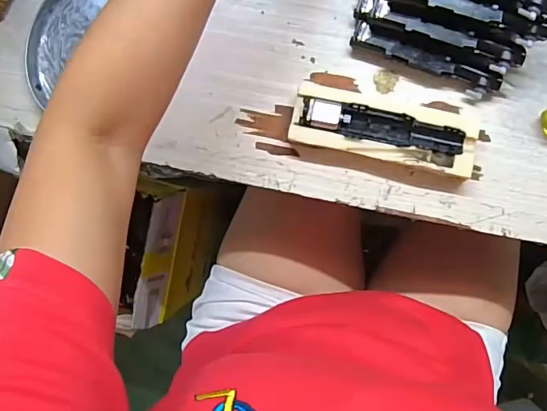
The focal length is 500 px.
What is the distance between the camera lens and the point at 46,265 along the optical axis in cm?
19.1

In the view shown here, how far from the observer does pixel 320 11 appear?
1.227 feet

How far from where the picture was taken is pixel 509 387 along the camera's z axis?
0.984 m

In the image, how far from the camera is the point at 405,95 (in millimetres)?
366

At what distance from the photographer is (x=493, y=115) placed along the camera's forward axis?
0.358 meters

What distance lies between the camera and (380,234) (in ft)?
1.923

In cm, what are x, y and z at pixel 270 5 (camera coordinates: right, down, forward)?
(-0.5, -16.2, 38.1)

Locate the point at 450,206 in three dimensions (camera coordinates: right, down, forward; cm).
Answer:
(13.6, 0.1, 36.5)

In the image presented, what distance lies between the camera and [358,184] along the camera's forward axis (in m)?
0.375

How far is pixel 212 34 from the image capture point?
39.2 cm

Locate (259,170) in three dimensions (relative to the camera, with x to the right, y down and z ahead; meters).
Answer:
(-0.011, -0.027, 0.385)

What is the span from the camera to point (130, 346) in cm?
102.2
